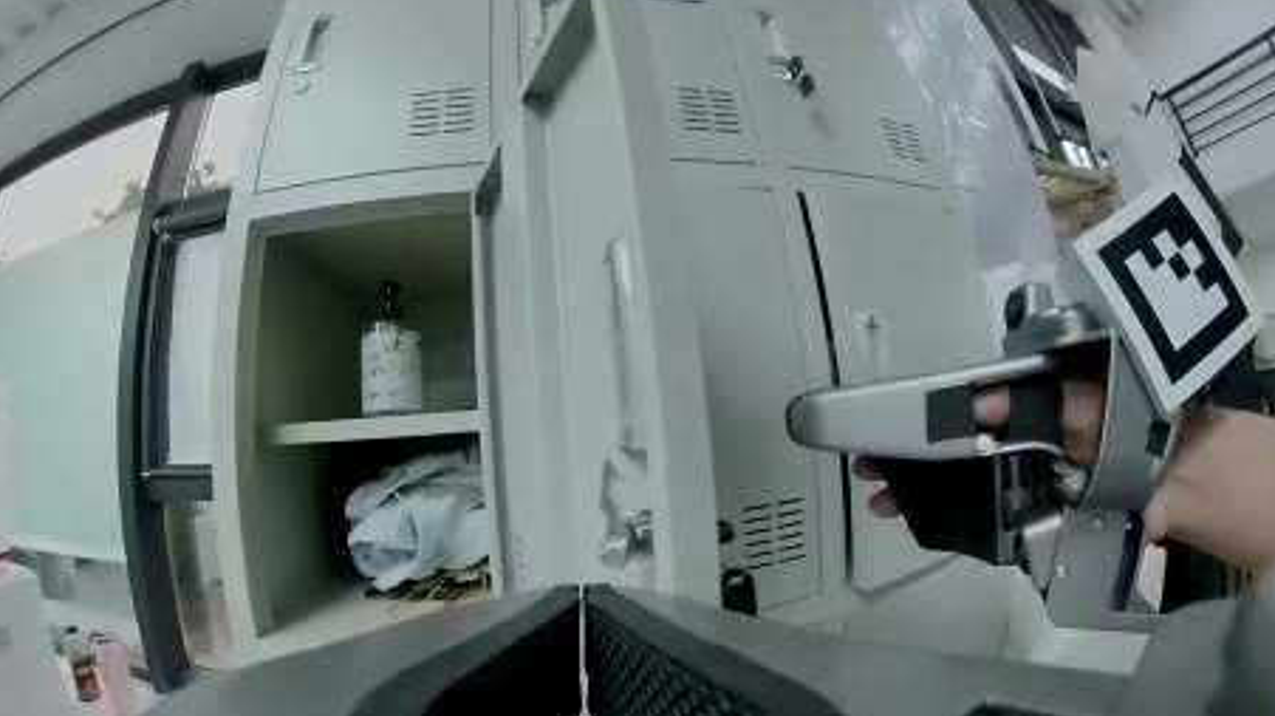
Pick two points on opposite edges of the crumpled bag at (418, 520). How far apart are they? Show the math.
Physical size ≈ 13.5 cm
Edge pixels: (406, 465), (431, 579)
Apparent size = √((431 − 406)² + (579 − 465)²) = 117 px
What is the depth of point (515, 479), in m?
0.33
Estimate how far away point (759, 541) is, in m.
0.37
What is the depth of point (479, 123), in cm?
39.9
